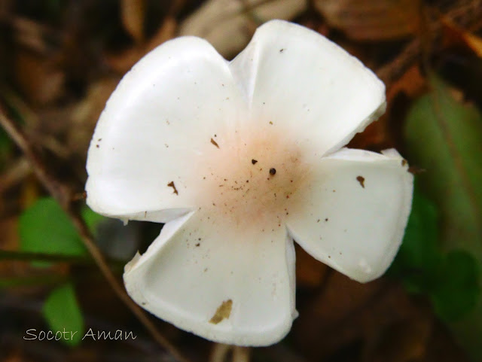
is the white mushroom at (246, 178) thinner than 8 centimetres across yes
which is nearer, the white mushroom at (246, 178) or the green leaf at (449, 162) the white mushroom
